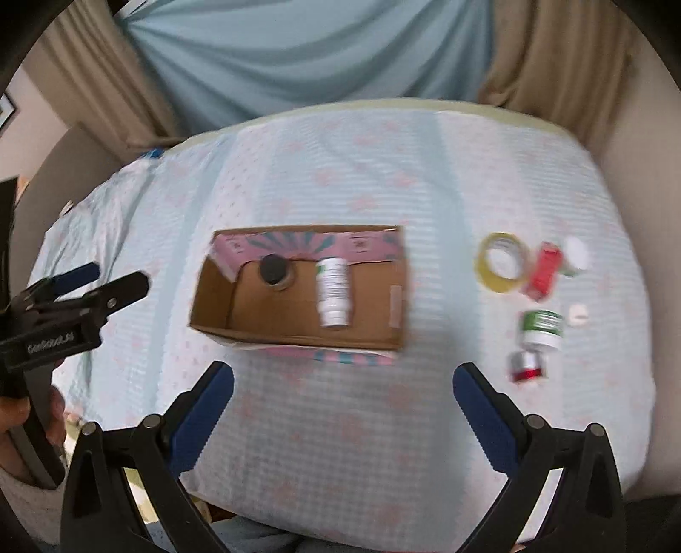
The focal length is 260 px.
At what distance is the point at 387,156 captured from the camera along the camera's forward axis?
1.703 feet

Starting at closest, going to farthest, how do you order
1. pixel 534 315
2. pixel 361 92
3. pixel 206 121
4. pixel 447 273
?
pixel 534 315, pixel 447 273, pixel 361 92, pixel 206 121

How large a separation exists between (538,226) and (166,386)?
0.814 m

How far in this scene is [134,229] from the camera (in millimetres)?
622

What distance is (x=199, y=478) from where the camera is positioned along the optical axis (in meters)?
0.339

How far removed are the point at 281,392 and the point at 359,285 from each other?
0.215 m

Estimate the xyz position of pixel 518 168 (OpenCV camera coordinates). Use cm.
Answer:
(40.5, -27.2, 44.7)

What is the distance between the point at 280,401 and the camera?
38.2 centimetres

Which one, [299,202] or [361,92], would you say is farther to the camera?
[361,92]

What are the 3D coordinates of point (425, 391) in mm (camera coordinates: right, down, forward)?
(126, 154, 350)

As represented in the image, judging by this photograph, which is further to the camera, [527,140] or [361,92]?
[361,92]

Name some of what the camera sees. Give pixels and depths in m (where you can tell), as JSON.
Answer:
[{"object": "white bottle", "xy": [334, 294], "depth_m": 0.393}, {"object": "red box", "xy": [543, 270], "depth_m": 0.335}, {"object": "open cardboard box", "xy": [294, 336]}, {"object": "checked cloth", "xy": [341, 447], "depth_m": 0.340}, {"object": "green-and-white jar", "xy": [542, 330], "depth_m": 0.294}, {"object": "yellow tape roll", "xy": [502, 263], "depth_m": 0.395}]

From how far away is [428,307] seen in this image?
0.396 meters

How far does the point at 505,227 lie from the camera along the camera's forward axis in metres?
0.412

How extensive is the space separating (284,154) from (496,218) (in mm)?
508

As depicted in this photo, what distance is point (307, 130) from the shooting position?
605mm

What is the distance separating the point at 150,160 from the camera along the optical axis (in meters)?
0.724

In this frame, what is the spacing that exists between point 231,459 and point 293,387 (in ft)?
0.598
